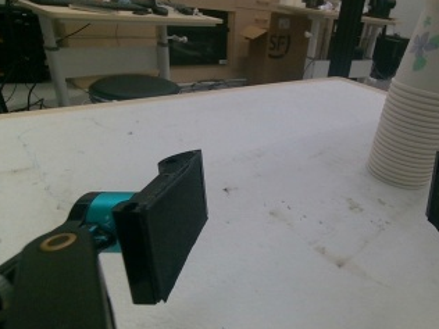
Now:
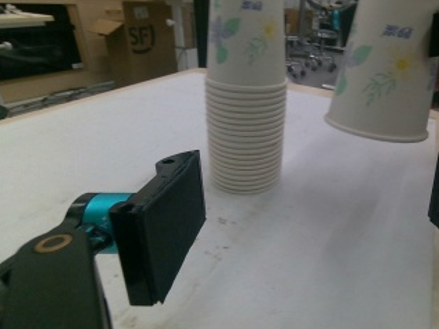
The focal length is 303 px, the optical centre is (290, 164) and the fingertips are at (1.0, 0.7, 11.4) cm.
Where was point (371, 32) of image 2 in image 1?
out of view
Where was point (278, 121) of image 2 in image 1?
out of view
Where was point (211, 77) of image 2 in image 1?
[401, 80]
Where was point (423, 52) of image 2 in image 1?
out of view
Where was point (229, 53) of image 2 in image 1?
[427, 63]
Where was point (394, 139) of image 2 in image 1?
out of view
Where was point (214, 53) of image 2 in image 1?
[412, 61]
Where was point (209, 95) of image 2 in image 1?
[394, 95]
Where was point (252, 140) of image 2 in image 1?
[422, 141]
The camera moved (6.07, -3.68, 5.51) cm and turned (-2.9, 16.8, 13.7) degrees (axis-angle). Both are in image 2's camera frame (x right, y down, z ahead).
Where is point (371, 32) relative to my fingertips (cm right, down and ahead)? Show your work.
Same point in image 1: out of view, so can't triangulate
Depth ≈ 17.1 cm
Right of the camera = (x - centre x) · depth / focal length = (371 - 290) · 17.1 / 303 = 4.6 cm
Down from the camera = (y - centre y) · depth / focal length = (32 - 164) · 17.1 / 303 = -7.4 cm
From the fingertips = (right, down, depth) - fingertips = (4.6, -7.4, 17.1) - (1.0, 0.7, 11.4) = (3.6, -8.1, 5.7) cm
Between the fingers? no
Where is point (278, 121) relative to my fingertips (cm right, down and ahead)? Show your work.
Same point in image 1: out of view, so can't triangulate
Depth ≈ 26.4 cm
Right of the camera = (x - centre x) · depth / focal length = (278 - 290) · 26.4 / 303 = -1.0 cm
Down from the camera = (y - centre y) · depth / focal length = (121 - 164) · 26.4 / 303 = -3.7 cm
From the fingertips = (right, down, depth) - fingertips = (-1.0, -3.7, 26.4) - (1.0, 0.7, 11.4) = (-2.0, -4.4, 15.0) cm
Between the fingers? no
